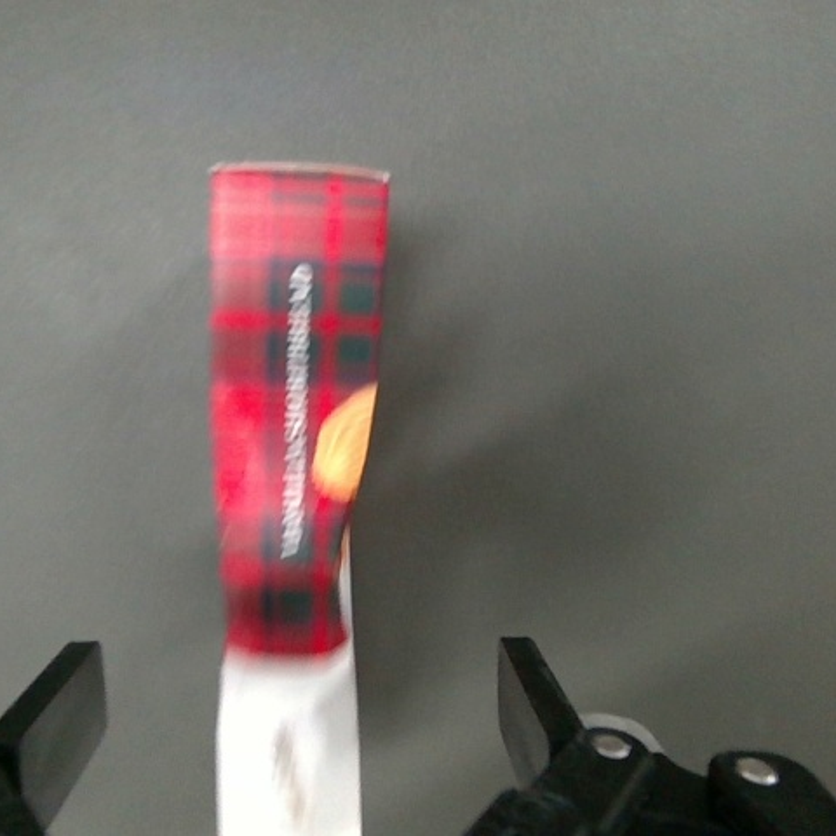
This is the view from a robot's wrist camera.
1. What's the forward offset of the plaid box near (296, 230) from the fingertips along the tool axis? Tell me briefly.
Something like 0.9 cm.
2. Tell me how to nudge the arm so it's aiming right at the plaid box. Tell me briefly.
Move 0.1 cm right and 9.8 cm up.
